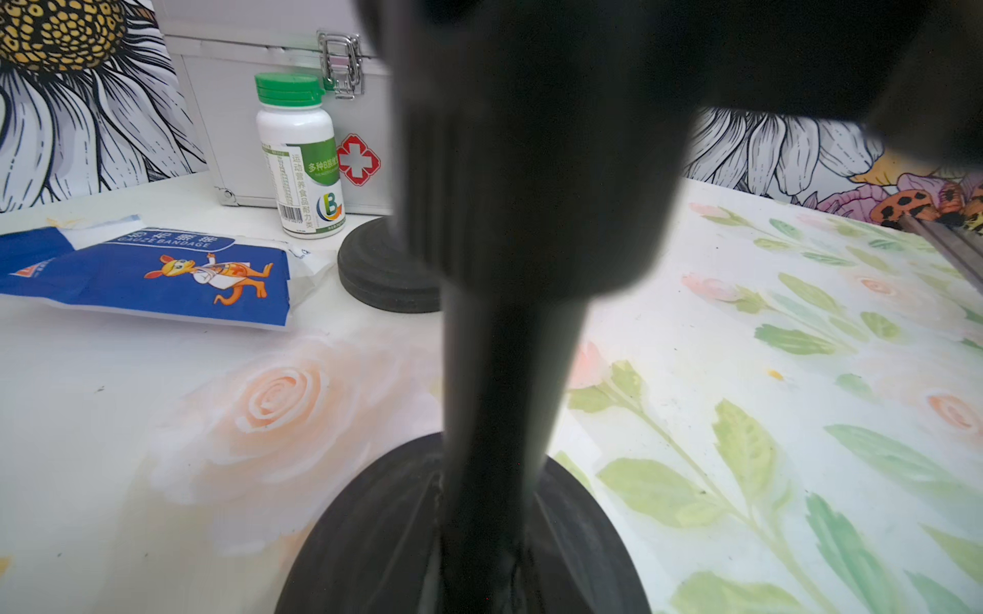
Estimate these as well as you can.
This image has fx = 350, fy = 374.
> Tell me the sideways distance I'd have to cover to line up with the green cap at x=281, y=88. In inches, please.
Left 5.4in
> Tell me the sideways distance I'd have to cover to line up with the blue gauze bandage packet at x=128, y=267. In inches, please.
Left 7.3in
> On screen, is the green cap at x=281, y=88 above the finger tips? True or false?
True
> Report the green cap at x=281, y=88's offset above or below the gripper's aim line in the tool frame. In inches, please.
Up 4.0in
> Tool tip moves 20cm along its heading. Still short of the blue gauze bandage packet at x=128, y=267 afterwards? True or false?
False
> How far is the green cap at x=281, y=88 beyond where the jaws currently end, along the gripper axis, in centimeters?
Approximately 20.8cm
